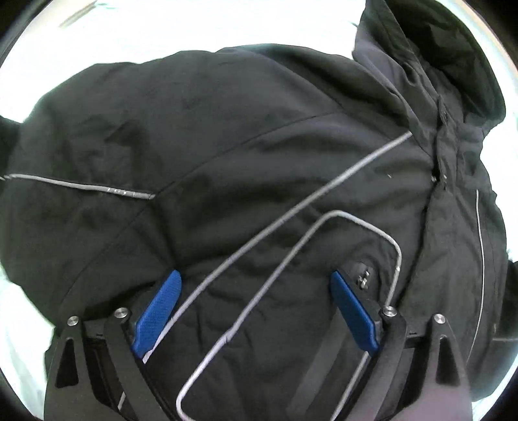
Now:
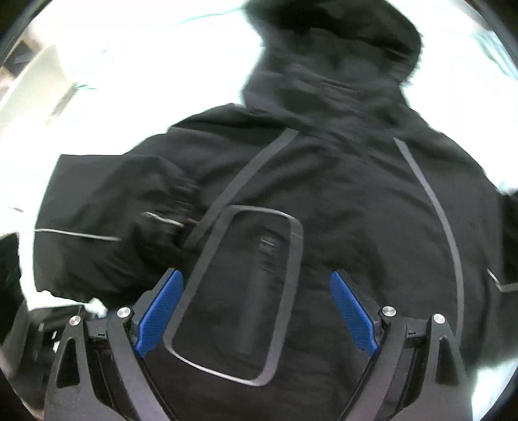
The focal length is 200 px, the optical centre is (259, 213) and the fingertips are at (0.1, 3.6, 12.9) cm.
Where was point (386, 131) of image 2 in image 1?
[470, 178]
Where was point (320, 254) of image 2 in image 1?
[413, 295]
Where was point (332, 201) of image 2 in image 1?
[434, 237]
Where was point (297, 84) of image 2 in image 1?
[421, 88]
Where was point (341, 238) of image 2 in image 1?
[431, 280]
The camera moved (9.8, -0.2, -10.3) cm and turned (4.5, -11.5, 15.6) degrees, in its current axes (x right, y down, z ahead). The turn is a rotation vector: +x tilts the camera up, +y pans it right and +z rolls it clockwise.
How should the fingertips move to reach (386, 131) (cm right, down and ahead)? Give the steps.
Same point in image 1: (470, 178)
Lens distortion: too large to triangulate
Estimated depth ≈ 17.5 cm
Right of the camera ≈ 14.1 cm
Down from the camera ≈ -9.1 cm
From the fingertips = (right, down, depth) − fingertips = (14.1, -9.1, 17.5) − (0.1, 3.6, 12.9) = (14.0, -12.7, 4.6) cm
Would closing now pinch that exact spot? no
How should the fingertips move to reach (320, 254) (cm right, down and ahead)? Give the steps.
Same point in image 1: (413, 295)
Lens distortion: too large to triangulate
Estimated depth ≈ 16.3 cm
Right of the camera ≈ 5.2 cm
Down from the camera ≈ 3.5 cm
From the fingertips = (right, down, depth) − fingertips = (5.2, 3.5, 16.3) − (0.1, 3.6, 12.9) = (5.1, -0.1, 3.4) cm
Would closing now pinch that exact spot? no
